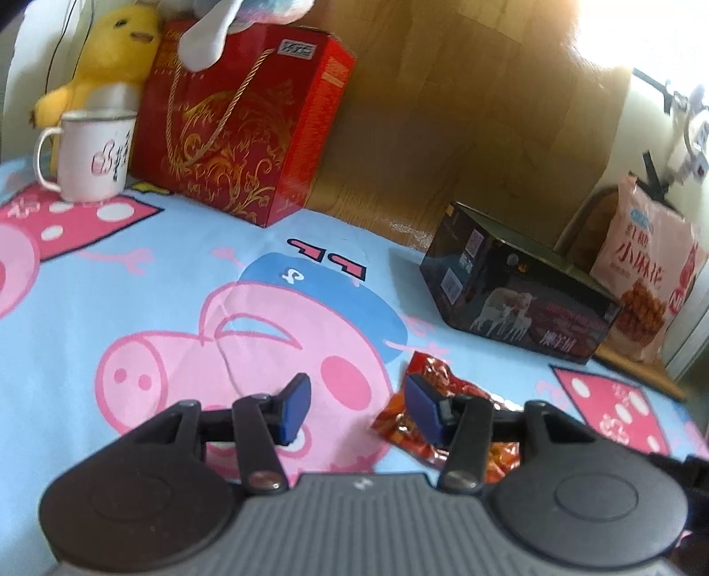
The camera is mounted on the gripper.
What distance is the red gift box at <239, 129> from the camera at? 26.3 centimeters
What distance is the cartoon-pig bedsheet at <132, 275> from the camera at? 17.9 centimeters
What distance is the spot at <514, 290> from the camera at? 25.3 centimeters
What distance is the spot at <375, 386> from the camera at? 18.4 centimeters
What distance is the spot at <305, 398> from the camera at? 12.7 centimeters
